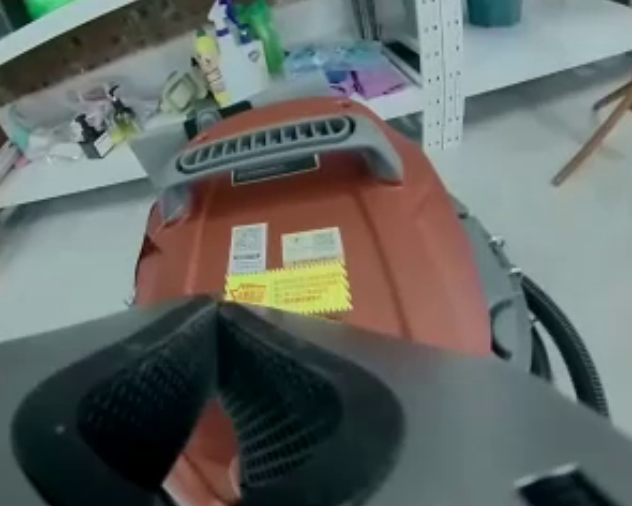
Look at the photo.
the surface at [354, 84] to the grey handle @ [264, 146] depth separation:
56 cm.
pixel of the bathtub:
No bathtub in view.
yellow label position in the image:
[283, 288]
